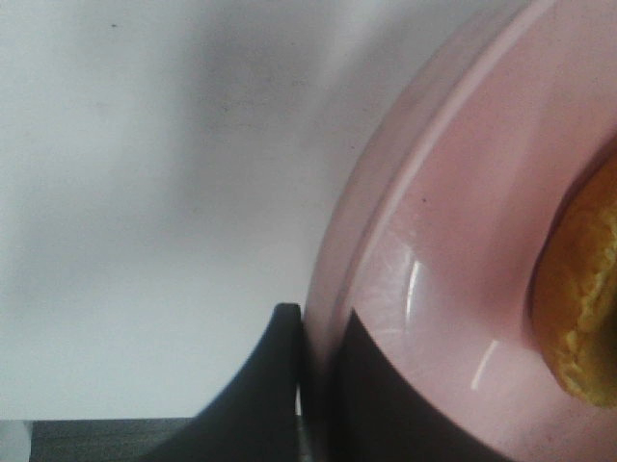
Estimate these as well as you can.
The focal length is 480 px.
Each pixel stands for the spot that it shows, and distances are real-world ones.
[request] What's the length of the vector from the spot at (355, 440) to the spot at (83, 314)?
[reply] 12.7 cm
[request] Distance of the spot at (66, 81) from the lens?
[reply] 14.1 cm
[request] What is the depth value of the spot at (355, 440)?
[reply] 6.5 cm
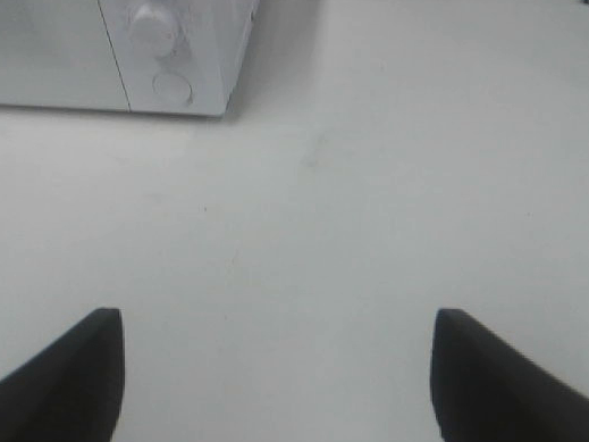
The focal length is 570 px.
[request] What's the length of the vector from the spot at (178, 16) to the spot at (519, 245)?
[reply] 32.3 cm
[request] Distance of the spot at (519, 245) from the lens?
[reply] 44.3 cm
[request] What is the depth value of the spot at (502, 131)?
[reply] 52.9 cm
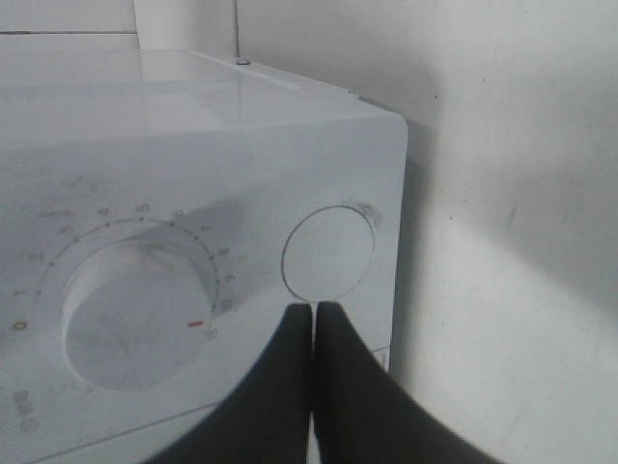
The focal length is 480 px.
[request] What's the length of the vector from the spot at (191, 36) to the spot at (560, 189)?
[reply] 47.4 cm
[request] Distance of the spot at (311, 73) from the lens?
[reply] 26.9 cm
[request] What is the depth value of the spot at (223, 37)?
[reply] 41.9 cm
